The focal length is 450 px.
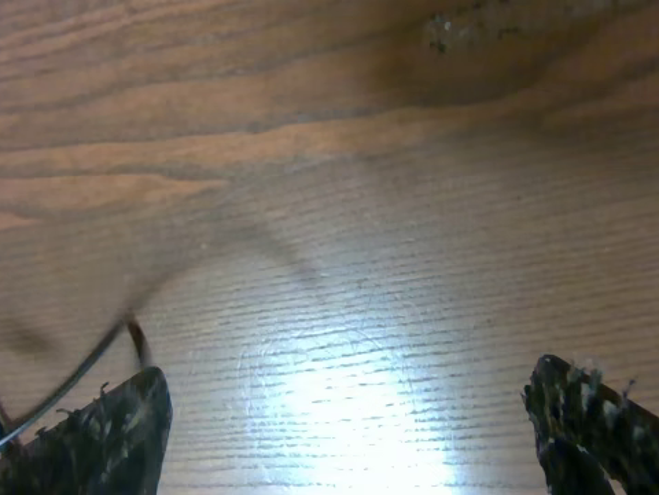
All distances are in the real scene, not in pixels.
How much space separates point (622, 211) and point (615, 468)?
14.0 cm

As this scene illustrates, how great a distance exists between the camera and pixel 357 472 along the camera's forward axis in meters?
0.216

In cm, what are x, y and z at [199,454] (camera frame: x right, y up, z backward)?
(-6.7, -10.7, -23.0)

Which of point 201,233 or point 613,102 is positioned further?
point 201,233

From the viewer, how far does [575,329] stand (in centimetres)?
18.8

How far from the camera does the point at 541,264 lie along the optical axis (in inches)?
7.38

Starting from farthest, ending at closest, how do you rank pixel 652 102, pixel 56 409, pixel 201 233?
pixel 56 409
pixel 201 233
pixel 652 102

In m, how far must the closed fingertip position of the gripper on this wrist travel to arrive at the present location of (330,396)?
0.123

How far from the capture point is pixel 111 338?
23.0 centimetres

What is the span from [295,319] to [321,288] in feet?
0.066

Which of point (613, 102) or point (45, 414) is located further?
point (45, 414)

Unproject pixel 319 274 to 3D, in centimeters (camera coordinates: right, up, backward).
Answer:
(-0.5, -1.2, -20.5)

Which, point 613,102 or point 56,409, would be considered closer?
point 613,102

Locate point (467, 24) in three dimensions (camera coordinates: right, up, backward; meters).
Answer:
(0.056, 0.091, -0.179)

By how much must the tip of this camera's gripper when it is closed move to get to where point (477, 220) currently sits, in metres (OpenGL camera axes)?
(0.062, 0.046, -0.095)

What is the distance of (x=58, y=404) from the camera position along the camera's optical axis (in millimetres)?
241

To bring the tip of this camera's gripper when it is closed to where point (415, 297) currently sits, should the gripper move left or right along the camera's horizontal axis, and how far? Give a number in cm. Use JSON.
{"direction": "right", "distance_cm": 3.7}

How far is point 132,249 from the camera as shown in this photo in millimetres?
220

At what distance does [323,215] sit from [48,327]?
0.159 metres

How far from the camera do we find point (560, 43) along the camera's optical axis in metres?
0.174

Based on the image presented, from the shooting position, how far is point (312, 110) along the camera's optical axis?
195 mm

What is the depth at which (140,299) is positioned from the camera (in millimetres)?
223

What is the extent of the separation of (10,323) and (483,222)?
0.247 metres

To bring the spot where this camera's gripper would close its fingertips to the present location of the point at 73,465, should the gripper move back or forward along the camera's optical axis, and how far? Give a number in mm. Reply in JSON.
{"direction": "back", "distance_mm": 26}

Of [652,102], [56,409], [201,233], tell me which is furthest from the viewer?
[56,409]

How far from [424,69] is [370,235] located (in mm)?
74

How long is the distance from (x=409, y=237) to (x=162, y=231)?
118mm
